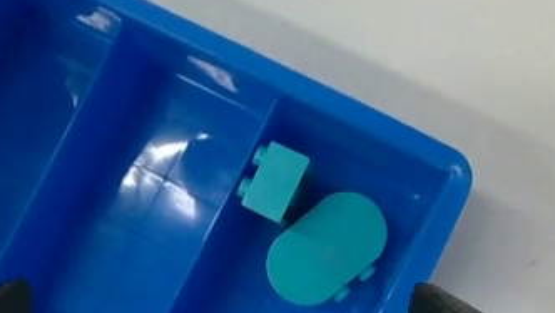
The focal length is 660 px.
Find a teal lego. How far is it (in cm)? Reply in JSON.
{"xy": [333, 245], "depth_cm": 31.5}
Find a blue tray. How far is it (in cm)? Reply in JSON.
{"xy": [62, 144], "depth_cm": 31.1}
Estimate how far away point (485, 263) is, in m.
0.343
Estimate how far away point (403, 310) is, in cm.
26.6
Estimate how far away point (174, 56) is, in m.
0.321
